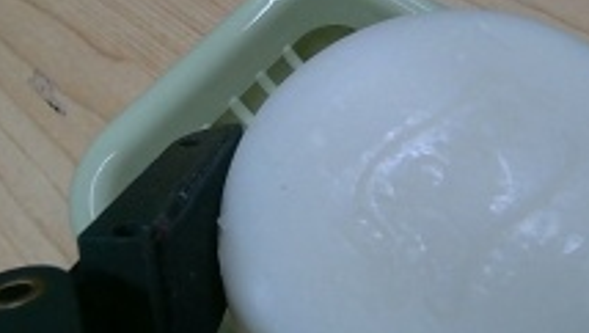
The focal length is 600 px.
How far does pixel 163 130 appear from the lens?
130 millimetres

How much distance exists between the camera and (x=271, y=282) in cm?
7.3

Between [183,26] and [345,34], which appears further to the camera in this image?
[183,26]

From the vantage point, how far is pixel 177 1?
0.184 m

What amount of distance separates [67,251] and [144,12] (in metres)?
0.072

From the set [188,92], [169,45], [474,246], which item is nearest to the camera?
[474,246]

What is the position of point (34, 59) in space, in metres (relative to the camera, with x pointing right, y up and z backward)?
(-0.073, 0.031, -0.185)

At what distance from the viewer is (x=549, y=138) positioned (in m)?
0.070

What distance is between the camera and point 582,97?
7.2 cm

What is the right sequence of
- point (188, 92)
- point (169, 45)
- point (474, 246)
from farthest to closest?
point (169, 45) → point (188, 92) → point (474, 246)

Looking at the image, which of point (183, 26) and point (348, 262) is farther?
point (183, 26)

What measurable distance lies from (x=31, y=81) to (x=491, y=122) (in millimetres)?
148

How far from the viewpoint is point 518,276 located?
0.065 metres

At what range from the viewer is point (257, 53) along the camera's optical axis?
0.137 metres

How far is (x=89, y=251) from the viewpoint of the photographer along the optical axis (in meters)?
0.071

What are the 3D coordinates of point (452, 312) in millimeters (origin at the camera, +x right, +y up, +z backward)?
(18, -16, -66)

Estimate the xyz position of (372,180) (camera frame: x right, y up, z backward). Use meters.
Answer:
(0.010, -0.002, -0.073)

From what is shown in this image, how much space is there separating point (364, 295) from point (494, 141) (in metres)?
0.024

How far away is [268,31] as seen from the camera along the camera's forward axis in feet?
0.448

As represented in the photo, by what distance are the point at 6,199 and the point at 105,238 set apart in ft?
0.359
